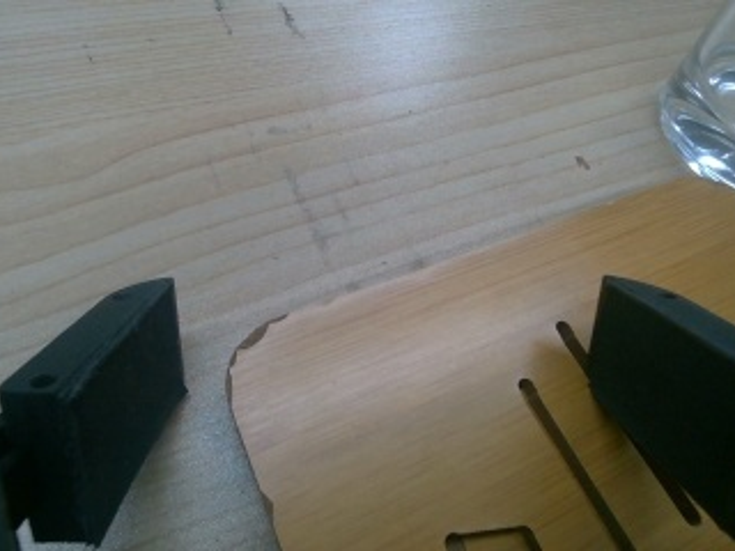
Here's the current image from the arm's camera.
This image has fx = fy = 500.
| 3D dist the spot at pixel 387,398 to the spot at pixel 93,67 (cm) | 13 |
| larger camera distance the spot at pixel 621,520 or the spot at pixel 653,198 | spot at pixel 653,198 |
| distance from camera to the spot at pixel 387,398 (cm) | 9 |
